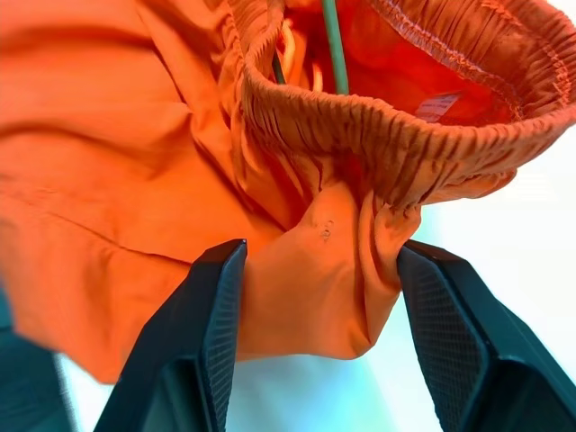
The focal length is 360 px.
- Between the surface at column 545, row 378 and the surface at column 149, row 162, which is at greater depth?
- the surface at column 149, row 162
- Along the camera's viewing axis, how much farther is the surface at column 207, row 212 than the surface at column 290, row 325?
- about 3.6 centimetres
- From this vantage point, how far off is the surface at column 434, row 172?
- about 7.7 centimetres
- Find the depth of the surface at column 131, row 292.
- about 12.2 centimetres
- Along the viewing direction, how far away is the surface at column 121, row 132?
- about 13.5 centimetres
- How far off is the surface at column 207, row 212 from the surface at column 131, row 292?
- about 3.9 centimetres
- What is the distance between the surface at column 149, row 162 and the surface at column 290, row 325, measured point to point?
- about 8.6 centimetres
